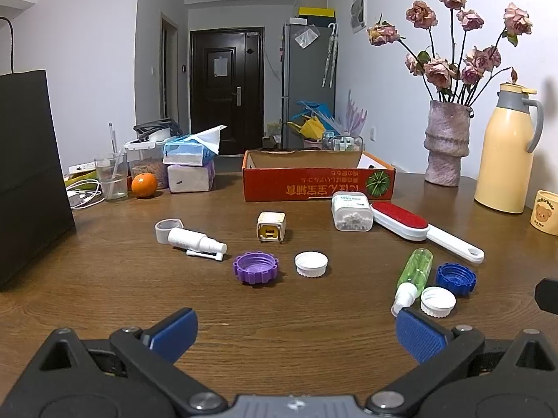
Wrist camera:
Toward the red cardboard box at (x=274, y=176): does the green spray bottle go closer to the camera or farther from the camera?

farther

How do I get the green spray bottle at (x=414, y=278) to the location of the small cream cube-shaped gadget at (x=270, y=223)? Answer in camera directions: left/right, up/down, forward/back. [centimetres]

left: 17.7, up: 6.7, forward: 12.5

Is the small cream cube-shaped gadget too wide to fit between gripper fingers that open to 10 centimetres?

No

Reply with right or left: which side of the green spray bottle is the red cardboard box at (x=274, y=176) on in the image?

left

In image coordinates, must the red cardboard box at (x=274, y=176) move up or down to reach the green spray bottle?

down

